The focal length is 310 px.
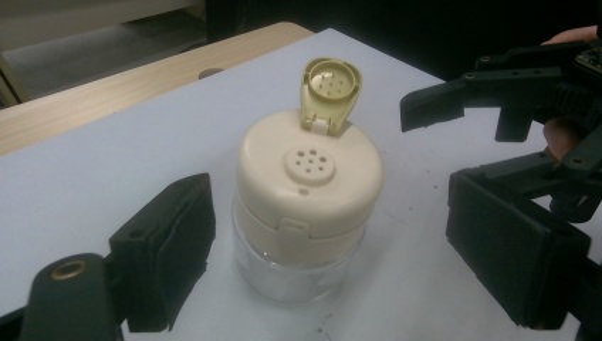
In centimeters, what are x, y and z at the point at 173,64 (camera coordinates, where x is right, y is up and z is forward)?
(-18.6, 15.6, 45.0)

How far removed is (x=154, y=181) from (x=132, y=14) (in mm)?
1538

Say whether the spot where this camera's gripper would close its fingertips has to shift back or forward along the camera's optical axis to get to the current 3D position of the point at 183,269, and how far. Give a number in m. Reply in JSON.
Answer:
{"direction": "back", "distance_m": 0.037}

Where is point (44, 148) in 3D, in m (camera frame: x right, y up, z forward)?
(-0.236, 0.021, 0.281)

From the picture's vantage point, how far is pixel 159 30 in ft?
6.054

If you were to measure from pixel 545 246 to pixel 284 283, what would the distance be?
0.156 metres

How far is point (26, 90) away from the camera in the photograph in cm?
132.0

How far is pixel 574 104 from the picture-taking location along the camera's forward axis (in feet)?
0.524

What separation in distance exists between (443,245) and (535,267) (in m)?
0.225

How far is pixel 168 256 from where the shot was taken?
6.9cm

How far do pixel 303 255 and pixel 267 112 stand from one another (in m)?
0.239

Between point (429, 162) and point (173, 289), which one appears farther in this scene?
point (429, 162)

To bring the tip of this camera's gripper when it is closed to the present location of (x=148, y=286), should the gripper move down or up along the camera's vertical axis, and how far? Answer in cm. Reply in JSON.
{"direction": "down", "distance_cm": 1.7}

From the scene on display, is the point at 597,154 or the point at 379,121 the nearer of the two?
the point at 597,154

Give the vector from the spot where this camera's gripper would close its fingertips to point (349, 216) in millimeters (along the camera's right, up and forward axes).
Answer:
(14, -14, 32)

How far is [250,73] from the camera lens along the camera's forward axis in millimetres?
419

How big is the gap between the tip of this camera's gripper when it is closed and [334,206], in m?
0.029

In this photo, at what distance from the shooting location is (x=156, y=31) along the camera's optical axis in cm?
183.1

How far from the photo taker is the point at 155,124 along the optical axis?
324mm

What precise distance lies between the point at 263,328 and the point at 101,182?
185 millimetres

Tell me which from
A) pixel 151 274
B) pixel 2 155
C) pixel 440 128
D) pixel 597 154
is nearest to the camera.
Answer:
pixel 151 274

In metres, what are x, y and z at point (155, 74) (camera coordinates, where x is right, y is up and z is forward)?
(-0.202, 0.134, 0.426)

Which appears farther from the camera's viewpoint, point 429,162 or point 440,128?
point 440,128

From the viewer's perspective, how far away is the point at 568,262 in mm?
62

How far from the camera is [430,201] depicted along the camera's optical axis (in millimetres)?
305

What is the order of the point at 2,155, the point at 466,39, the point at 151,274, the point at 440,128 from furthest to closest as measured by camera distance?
the point at 466,39
the point at 440,128
the point at 2,155
the point at 151,274

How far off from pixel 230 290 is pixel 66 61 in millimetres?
1807
